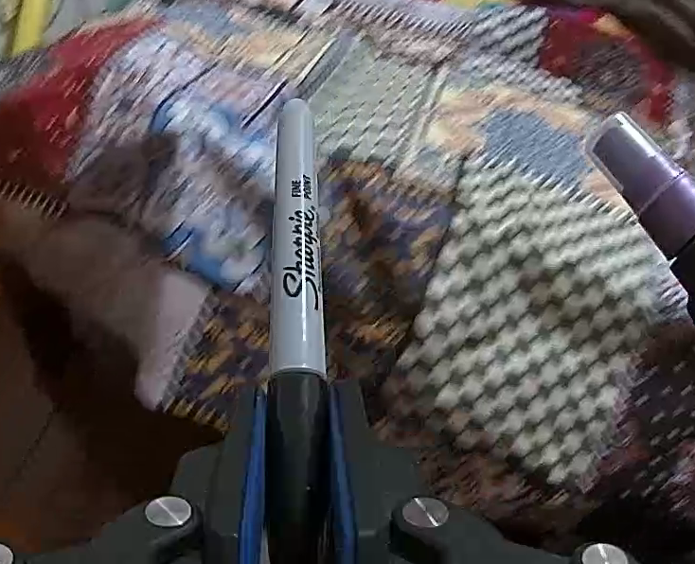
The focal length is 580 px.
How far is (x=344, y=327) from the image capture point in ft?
1.496

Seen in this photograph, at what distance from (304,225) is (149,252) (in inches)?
12.37

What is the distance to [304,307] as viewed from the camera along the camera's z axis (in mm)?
124

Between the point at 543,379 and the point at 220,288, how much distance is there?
0.262m

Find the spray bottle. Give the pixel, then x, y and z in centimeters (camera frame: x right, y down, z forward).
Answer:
[663, 193], at (9.0, -2.4, 14.7)

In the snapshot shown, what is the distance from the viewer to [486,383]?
43.9 centimetres

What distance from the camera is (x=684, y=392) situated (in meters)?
0.437

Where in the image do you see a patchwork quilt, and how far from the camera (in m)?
(440, 212), 0.456 m

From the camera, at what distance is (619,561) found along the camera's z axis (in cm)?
6.7

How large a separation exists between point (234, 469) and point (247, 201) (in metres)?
0.348

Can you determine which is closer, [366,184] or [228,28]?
[366,184]

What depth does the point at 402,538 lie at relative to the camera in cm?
7.7

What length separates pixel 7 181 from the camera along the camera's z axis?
1.448ft

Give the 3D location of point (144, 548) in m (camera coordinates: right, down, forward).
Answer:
(-0.027, 0.037, 0.070)

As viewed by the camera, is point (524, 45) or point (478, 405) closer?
point (478, 405)

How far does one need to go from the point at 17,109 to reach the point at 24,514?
0.531 meters

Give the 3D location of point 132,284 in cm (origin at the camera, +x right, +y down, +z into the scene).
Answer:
(-17.2, 0.3, 44.4)

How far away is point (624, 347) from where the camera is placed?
17.57 inches

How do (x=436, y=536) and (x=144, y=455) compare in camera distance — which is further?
(x=144, y=455)
